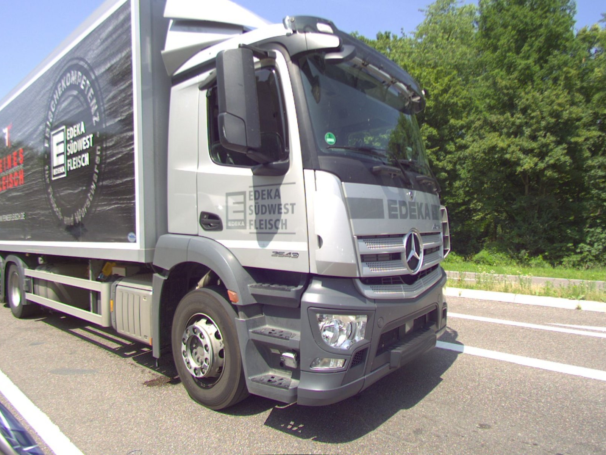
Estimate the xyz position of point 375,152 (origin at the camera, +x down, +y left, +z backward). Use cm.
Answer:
(-56, -56, -292)

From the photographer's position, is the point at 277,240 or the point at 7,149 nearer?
the point at 277,240

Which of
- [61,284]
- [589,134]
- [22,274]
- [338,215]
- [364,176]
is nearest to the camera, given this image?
[338,215]

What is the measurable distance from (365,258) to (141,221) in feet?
7.63

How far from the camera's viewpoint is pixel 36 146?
5271mm

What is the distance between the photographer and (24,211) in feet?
18.7

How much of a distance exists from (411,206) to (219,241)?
1.54 m

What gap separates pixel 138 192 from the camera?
352 centimetres

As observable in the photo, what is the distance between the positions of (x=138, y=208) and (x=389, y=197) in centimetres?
243

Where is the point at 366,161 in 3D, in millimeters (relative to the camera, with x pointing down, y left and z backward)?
(-456, -453, -2704)

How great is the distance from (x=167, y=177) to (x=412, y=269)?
2388 millimetres

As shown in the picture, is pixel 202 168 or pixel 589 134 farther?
pixel 589 134

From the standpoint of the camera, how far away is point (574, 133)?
18376mm

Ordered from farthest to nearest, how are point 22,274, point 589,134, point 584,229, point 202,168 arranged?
point 584,229 → point 589,134 → point 22,274 → point 202,168

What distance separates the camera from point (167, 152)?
11.7 feet

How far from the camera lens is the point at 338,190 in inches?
98.2

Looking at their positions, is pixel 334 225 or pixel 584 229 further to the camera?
pixel 584 229

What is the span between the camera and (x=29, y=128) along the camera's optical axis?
549cm

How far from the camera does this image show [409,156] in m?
3.21

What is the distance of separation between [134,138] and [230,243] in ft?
5.24

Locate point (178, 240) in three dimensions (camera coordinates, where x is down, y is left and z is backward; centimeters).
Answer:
(11, 105, -320)

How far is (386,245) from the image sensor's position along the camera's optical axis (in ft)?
9.05

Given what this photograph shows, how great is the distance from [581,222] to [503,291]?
1787 centimetres
